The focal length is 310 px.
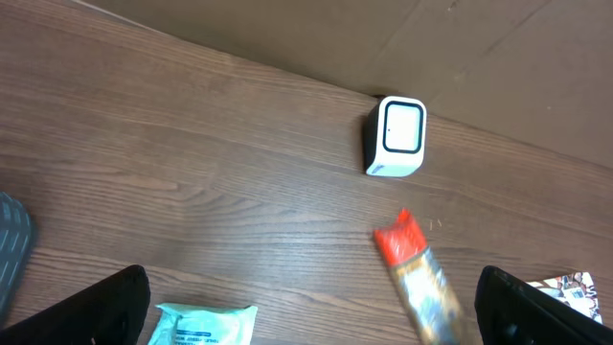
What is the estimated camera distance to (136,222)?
0.446 meters

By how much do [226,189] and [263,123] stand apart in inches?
5.26

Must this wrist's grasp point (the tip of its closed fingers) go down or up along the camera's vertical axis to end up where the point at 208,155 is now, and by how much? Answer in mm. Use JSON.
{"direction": "up", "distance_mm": 63}

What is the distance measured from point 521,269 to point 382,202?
0.307 metres

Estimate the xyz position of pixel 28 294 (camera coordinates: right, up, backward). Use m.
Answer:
(-0.356, -0.154, -0.391)

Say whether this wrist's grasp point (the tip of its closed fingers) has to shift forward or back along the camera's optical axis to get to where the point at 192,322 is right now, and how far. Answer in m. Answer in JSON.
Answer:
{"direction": "forward", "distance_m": 0.310}

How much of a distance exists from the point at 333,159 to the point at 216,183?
204mm

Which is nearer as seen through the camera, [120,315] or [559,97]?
[120,315]

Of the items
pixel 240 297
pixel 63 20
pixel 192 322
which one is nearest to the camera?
pixel 192 322

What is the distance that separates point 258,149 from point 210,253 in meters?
0.183

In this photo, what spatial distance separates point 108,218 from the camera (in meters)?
0.439

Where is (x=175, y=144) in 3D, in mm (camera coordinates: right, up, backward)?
(-212, 47, -493)

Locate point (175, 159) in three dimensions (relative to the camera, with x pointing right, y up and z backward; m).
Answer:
(-0.209, 0.022, -0.486)

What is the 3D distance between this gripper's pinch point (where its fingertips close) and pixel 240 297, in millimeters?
399

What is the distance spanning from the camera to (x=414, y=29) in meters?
0.452

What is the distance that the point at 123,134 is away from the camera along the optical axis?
0.477 meters

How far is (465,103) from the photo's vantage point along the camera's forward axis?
59.4 centimetres

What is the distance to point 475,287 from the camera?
0.284 feet

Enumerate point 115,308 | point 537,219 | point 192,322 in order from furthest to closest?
1. point 537,219
2. point 192,322
3. point 115,308

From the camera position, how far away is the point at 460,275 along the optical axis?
21.77 inches

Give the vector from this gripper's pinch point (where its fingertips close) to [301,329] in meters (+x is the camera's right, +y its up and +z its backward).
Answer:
(-0.011, -0.197, -0.365)

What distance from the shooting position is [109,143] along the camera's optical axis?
468 millimetres

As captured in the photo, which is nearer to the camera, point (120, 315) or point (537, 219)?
point (120, 315)

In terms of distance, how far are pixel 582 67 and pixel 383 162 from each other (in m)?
0.326

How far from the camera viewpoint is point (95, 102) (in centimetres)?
48.1

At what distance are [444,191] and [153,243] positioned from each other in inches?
20.18

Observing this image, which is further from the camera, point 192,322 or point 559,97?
point 559,97
